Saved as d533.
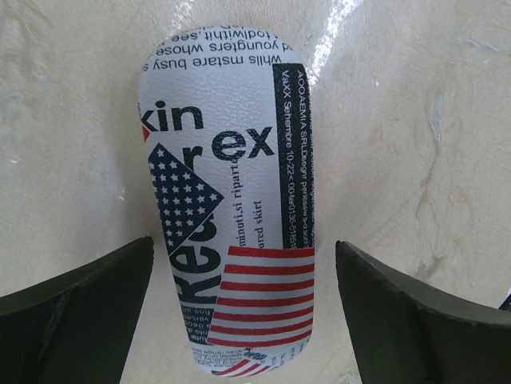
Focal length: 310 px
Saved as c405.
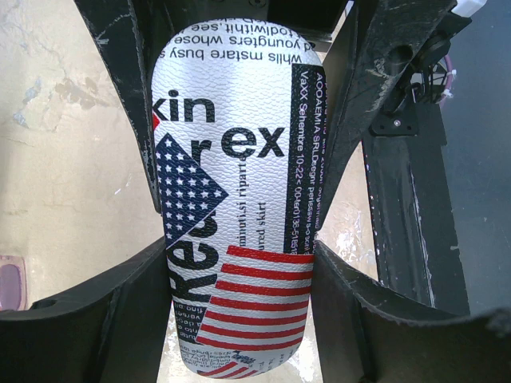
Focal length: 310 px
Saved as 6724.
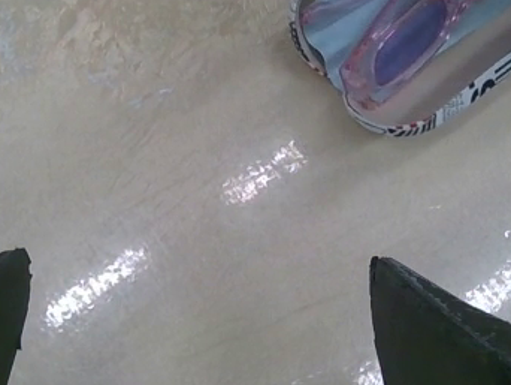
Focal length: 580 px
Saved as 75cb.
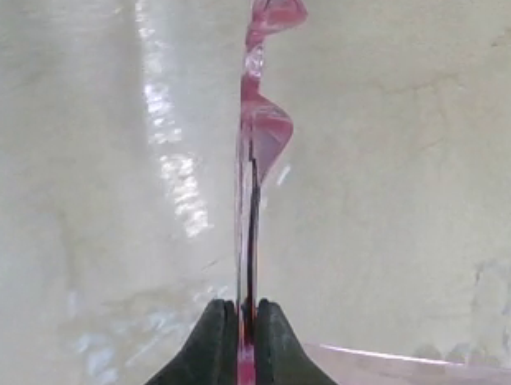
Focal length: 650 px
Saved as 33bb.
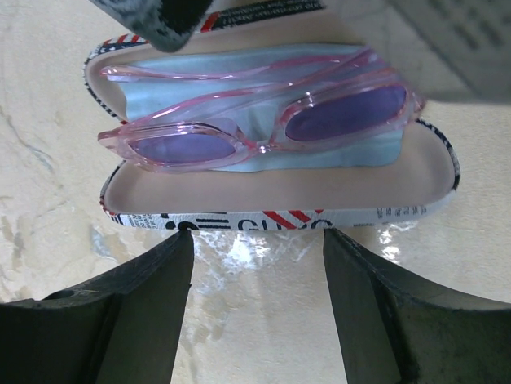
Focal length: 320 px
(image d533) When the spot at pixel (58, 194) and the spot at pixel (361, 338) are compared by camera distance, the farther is the spot at pixel (58, 194).
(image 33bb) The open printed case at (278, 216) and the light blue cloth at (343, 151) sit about 53 mm from each other.
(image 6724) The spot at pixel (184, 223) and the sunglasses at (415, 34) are 153 mm apart.
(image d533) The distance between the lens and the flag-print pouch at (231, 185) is 107 mm.
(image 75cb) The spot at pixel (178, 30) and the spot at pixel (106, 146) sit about 50 mm from each other.
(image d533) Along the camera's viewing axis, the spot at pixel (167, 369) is 188 mm out.
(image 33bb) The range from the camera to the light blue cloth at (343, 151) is 156 mm.
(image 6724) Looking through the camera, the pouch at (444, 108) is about 275 mm away.
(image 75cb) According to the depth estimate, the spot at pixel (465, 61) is 279 mm from the camera.
